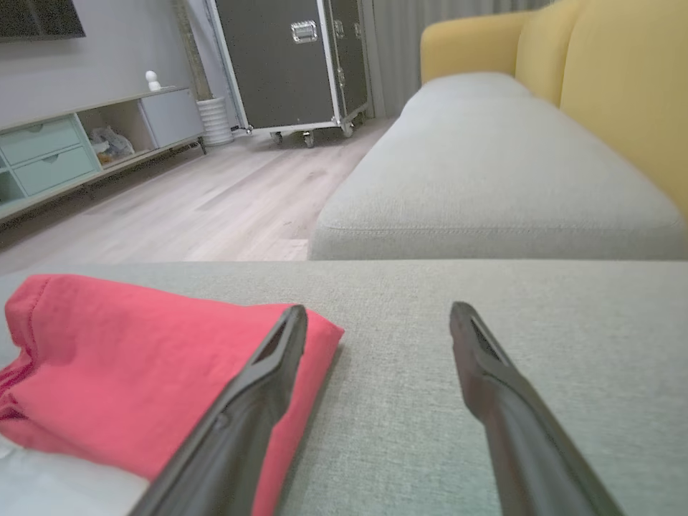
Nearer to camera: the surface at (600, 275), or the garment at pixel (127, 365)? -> garment at pixel (127, 365)
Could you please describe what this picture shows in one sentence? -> A gripper's two dark fingers reach over a grey upholstered seat with a folded red cloth on it, in a living room with a yellow-backed sofa, a low cabinet, a potted plant and a large black wheeled case.
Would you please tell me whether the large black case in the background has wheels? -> Yes, the black case has wheels.
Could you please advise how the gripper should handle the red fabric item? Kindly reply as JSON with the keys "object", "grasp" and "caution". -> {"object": "folded red fabric item", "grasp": "pinch a folded edge gently between the two fingers and lift slowly", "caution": "the fabric is soft and may unfold, so avoid dragging it or catching the seat cover"}
